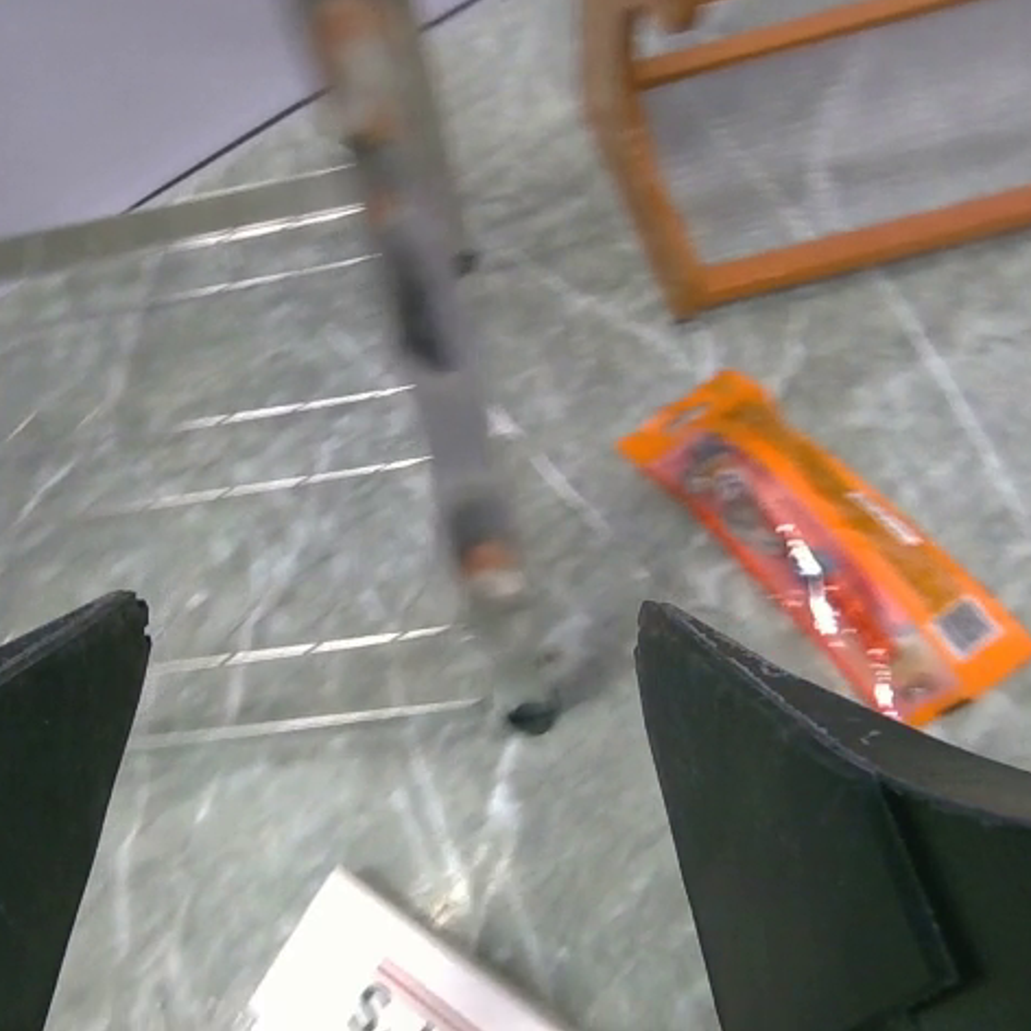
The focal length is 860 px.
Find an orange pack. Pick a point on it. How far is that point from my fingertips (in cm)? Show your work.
Where the fingertips would meet: at (389, 618), depth ≈ 14.9 cm
Orange pack: at (909, 625), depth ≈ 34.8 cm
Ahead = object depth - fingertip depth = 34.8 - 14.9 = 19.9 cm
Right of the fingertips ≈ 20.6 cm
Down from the fingertips ≈ 2.7 cm
Total distance = √(ahead² + right² + down²) = √(19.9² + 20.6² + 2.7²) = 28.8 cm
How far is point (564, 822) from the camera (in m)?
0.351
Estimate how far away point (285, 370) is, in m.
0.482
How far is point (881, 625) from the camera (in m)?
0.350
